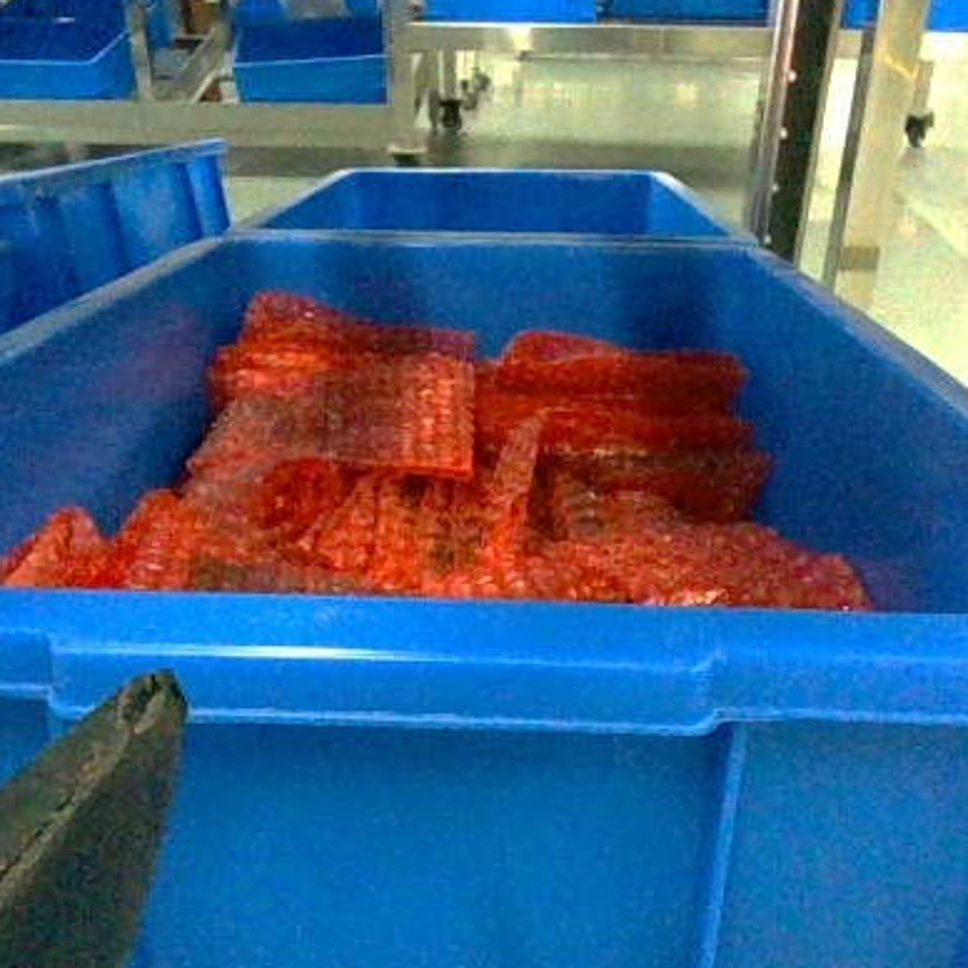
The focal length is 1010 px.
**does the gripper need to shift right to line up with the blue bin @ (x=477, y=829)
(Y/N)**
N

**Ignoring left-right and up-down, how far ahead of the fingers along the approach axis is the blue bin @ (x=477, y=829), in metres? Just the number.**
0.073

